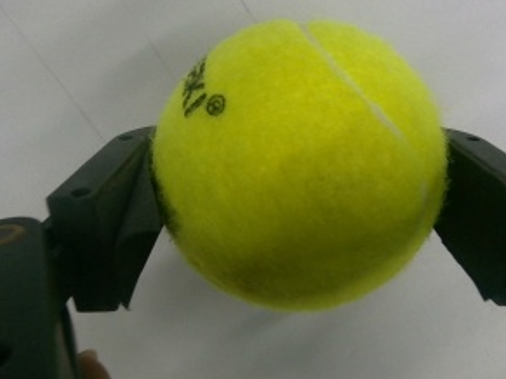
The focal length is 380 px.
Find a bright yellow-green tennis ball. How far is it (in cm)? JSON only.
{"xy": [299, 150], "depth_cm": 6.6}
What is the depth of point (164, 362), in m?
0.130
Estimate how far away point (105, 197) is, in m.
0.072
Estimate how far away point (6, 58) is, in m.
0.109
